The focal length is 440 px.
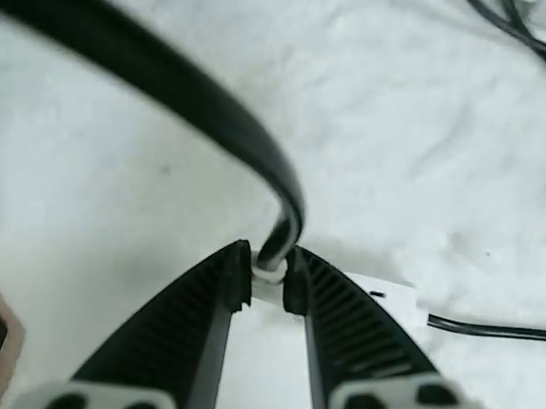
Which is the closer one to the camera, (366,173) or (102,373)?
(102,373)

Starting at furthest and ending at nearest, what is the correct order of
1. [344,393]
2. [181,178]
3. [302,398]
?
[181,178], [302,398], [344,393]

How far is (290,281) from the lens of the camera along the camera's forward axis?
0.128 m

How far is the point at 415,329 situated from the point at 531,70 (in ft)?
0.474

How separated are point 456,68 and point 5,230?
0.227 m

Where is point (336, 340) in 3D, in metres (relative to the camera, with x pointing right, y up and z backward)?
(0.014, -0.029, -0.095)

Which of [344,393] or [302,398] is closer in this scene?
[344,393]

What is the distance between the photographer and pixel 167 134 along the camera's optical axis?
0.212 m

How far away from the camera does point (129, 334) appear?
95 millimetres

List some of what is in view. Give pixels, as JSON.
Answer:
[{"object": "loose plug", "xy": [270, 268]}]

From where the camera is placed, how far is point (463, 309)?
0.196 meters

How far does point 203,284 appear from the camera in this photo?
0.115 m

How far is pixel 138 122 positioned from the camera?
213mm

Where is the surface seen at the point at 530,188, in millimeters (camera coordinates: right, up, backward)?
(124, 8, -208)

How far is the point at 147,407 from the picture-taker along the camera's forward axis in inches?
2.92

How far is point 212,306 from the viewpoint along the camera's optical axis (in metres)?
0.106

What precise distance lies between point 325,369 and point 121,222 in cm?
14.2

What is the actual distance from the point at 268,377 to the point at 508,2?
0.715 ft
